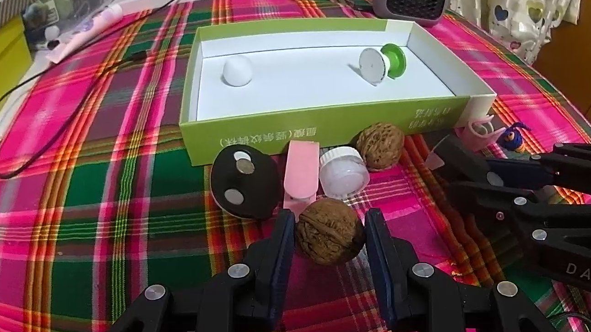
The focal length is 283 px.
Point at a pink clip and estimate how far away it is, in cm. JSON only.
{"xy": [303, 170], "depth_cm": 14.6}
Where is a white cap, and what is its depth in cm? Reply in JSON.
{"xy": [344, 172], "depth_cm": 15.0}
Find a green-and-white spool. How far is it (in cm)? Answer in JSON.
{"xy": [382, 63], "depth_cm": 23.2}
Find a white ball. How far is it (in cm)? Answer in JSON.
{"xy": [238, 71], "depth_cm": 21.3}
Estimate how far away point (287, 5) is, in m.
0.390
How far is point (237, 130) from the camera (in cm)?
15.2
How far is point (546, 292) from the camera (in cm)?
12.3
